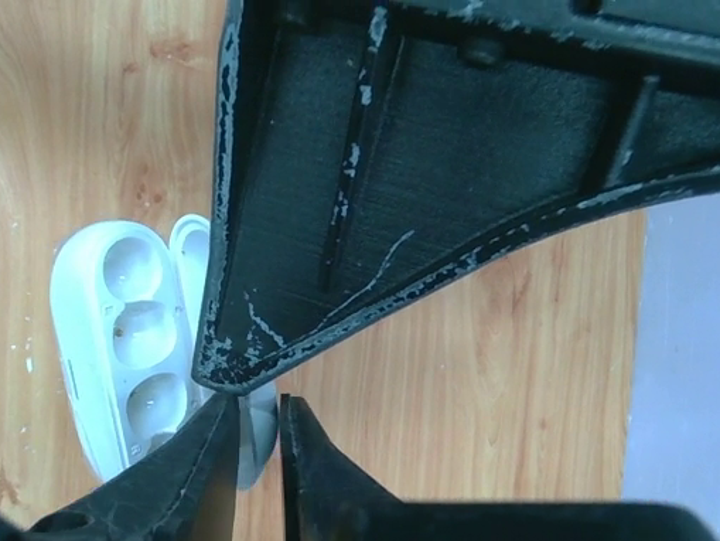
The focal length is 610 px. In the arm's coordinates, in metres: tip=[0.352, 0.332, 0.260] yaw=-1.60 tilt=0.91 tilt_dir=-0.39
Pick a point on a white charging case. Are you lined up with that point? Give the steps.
White charging case: at (126, 282)
Where the gripper would land if lowered vertically: (112, 350)
Error right in the image ≈ -0.032 m (as if seen from straight overhead; perspective puts the point's pixel right of the landing spot)
Error up in the image ≈ 0.030 m
Image right, in the arm's axes = (cos(yaw), sin(yaw)) = (cos(-1.60), sin(-1.60)) = (-0.029, -1.000)
Image up, in the arm's axes = (-sin(yaw), cos(yaw)) = (1.000, -0.029)
Move = error right * image right + error up * image up = -0.032 * (-0.029, -1.000) + 0.030 * (1.000, -0.029) = (0.031, 0.031) m
Target = tip + move = (0.352, 0.332) + (0.031, 0.031) = (0.383, 0.363) m
Length of the move = sqrt(0.031^2 + 0.031^2) = 0.044 m
Lined up (within 0.02 m)? 0.044 >= 0.02, so no
